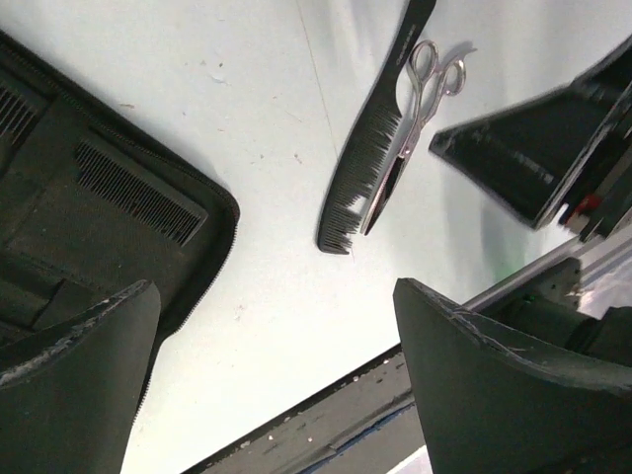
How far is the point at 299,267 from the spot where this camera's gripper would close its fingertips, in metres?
0.156

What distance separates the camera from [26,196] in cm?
19.6

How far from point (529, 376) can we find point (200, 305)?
0.743 feet

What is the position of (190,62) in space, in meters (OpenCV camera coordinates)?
(-0.071, -0.098, 0.233)

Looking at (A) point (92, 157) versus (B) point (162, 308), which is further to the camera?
(B) point (162, 308)

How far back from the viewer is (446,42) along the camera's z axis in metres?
0.328

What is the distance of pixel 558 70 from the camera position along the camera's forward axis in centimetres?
40.5

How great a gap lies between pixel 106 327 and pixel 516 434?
9.1 cm

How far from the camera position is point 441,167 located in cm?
35.6

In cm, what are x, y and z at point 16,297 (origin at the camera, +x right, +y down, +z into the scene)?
(-15.3, 3.1, 20.3)

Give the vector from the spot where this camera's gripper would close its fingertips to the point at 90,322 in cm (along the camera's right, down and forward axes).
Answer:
(-4.0, 0.1, -5.0)

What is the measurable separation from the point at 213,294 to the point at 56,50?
0.530ft

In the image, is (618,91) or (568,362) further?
(618,91)

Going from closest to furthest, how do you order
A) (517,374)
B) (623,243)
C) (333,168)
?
(517,374) → (333,168) → (623,243)

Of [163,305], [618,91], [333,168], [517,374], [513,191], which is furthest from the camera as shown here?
[333,168]

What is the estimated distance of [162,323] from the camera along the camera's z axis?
250 millimetres

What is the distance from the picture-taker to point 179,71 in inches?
9.08

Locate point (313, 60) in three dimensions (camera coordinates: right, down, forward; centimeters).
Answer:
(-0.2, -11.3, 27.3)

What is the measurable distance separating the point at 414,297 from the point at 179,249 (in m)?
0.158

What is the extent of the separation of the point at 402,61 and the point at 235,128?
0.446 feet

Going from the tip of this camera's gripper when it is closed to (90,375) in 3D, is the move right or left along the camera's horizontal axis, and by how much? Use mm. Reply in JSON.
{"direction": "left", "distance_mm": 37}

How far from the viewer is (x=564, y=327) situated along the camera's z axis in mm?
397

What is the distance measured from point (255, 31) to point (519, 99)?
0.254m

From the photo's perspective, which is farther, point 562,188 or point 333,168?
point 333,168

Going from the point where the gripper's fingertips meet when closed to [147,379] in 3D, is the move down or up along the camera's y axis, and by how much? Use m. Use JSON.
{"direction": "down", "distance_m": 0.067}

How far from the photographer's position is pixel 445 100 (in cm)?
34.1

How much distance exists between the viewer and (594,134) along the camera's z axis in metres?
0.189
